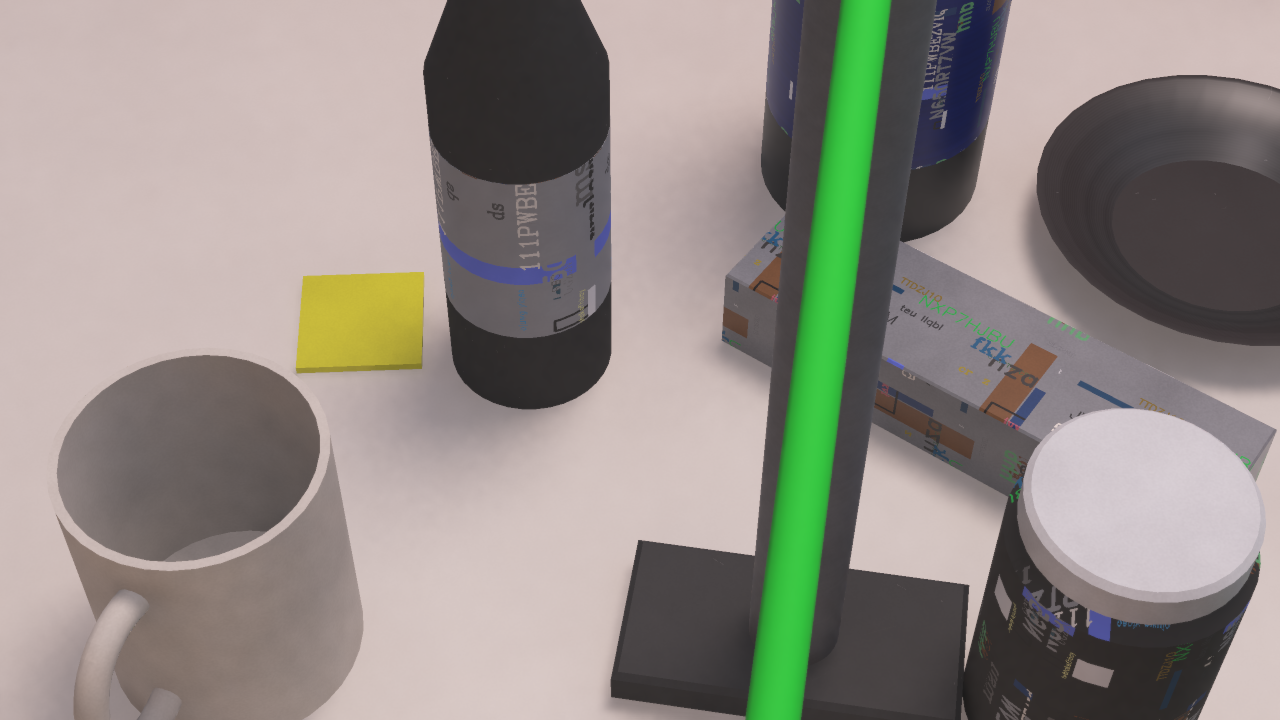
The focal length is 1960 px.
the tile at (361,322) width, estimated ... 1.8 in
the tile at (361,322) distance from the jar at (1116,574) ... 12.6 in
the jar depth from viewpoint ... 20.9 in
